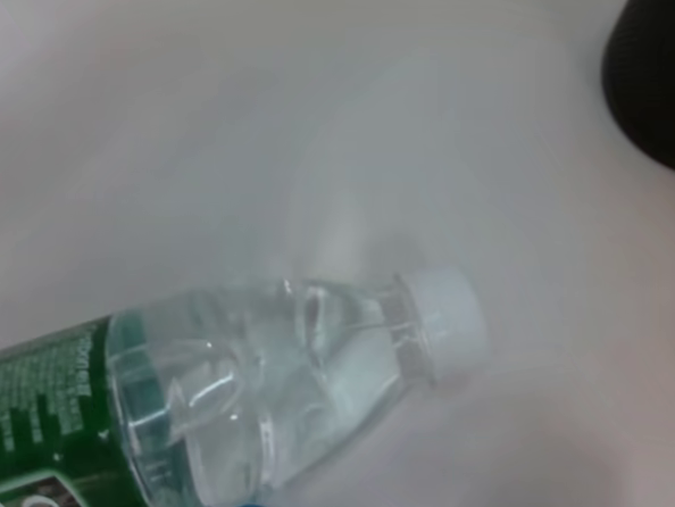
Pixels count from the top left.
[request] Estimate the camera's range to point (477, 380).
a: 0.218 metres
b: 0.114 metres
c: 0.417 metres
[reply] a
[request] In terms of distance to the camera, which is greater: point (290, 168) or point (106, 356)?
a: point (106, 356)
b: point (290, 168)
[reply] b
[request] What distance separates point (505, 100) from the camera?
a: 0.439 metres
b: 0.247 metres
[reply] b
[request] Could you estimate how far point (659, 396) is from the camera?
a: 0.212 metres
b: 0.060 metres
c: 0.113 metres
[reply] a
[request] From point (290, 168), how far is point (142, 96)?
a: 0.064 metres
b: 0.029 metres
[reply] a
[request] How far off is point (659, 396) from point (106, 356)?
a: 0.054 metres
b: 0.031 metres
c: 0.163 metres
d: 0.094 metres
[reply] c
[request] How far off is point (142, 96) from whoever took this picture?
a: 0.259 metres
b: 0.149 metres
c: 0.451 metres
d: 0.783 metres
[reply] a
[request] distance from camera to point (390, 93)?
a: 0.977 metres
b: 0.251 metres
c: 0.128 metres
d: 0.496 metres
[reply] b
